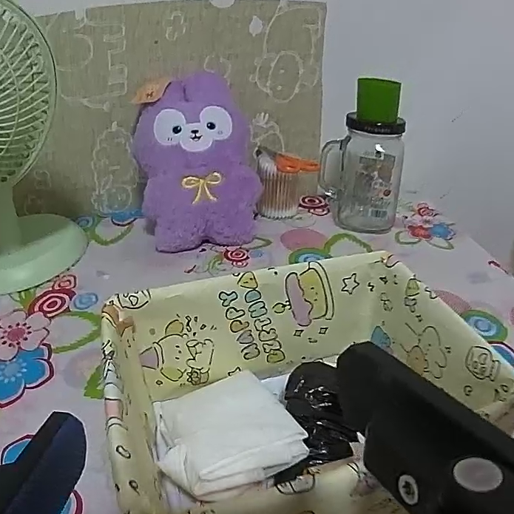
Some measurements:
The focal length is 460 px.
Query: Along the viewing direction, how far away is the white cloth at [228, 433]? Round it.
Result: 10 inches
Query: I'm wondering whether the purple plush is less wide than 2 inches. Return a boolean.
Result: false
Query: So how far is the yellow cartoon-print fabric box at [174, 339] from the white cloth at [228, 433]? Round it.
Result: 3 inches
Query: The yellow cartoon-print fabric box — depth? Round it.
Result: 11 inches
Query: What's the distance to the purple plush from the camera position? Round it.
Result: 19 inches
